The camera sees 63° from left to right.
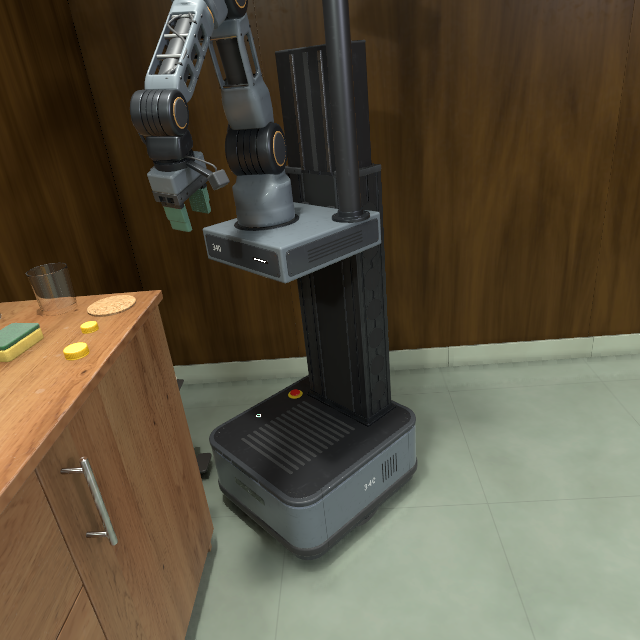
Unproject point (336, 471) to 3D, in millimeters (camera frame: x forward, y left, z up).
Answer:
(1388, -44, -401)

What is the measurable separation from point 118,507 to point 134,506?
0.220 feet

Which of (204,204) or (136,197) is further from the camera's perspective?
(136,197)

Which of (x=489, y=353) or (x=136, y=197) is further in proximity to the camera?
(x=489, y=353)

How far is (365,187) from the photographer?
4.240ft

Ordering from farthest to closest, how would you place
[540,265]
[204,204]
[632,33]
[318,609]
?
[540,265] → [632,33] → [318,609] → [204,204]

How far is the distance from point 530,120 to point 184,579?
179.1 centimetres

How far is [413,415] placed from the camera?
157.6 centimetres

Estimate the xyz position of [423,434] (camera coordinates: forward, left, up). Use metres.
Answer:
(1.881, -0.371, -0.411)

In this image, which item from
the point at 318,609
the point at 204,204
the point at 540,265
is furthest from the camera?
the point at 540,265

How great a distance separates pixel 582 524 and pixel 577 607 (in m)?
0.270

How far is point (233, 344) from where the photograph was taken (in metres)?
2.267

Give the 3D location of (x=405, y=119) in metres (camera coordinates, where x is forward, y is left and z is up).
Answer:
(1.854, -0.302, 0.709)

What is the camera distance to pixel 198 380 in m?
2.338

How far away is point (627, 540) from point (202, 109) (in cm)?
187.8

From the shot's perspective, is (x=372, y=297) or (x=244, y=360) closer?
(x=372, y=297)

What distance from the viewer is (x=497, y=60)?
5.793 ft

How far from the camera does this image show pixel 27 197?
1.427 m

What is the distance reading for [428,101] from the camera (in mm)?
1827

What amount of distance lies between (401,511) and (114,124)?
1643mm

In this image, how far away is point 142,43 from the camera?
5.817 feet

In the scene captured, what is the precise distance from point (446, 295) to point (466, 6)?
1017 millimetres

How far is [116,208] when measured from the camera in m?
1.974
